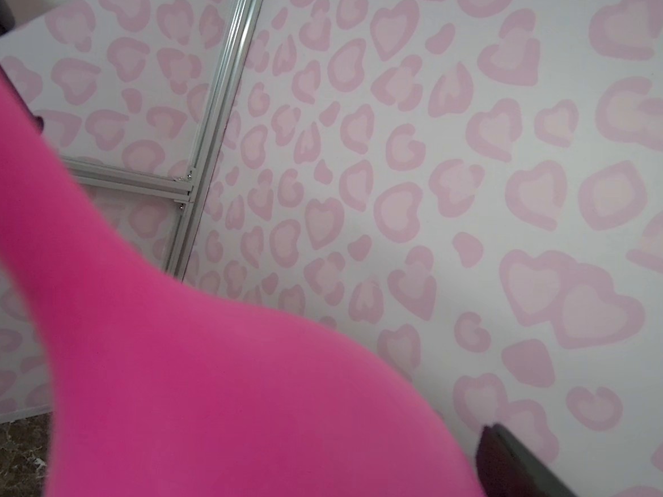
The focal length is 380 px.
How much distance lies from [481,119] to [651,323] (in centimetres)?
24.1

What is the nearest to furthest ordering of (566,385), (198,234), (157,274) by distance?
(157,274) → (566,385) → (198,234)

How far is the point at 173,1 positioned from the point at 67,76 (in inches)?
7.80

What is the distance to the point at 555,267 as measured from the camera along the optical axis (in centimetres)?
38.7

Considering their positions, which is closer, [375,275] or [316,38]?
[375,275]

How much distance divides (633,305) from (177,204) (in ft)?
2.251

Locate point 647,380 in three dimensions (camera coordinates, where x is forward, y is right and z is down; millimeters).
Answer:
(343, 267, 104)

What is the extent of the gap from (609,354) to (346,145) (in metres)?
0.370

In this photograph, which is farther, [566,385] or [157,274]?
[566,385]

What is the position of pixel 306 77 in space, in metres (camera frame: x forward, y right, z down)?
(0.593, -0.041, -0.255)

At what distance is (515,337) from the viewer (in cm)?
40.4

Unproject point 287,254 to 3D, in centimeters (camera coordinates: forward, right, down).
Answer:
(59.7, -7.1, 0.8)

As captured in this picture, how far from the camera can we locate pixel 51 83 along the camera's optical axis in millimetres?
514

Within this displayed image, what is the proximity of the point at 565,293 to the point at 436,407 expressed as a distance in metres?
0.179

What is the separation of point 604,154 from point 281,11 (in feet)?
1.712

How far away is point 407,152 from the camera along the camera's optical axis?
19.22 inches

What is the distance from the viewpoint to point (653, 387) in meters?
0.340

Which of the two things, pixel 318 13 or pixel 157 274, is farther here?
pixel 318 13

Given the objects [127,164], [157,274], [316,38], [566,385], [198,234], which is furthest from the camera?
[198,234]

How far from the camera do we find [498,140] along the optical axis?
0.424 m

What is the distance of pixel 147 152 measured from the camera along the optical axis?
64.5 centimetres

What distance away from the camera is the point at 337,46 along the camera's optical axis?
561 mm

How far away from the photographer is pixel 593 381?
1.196 feet
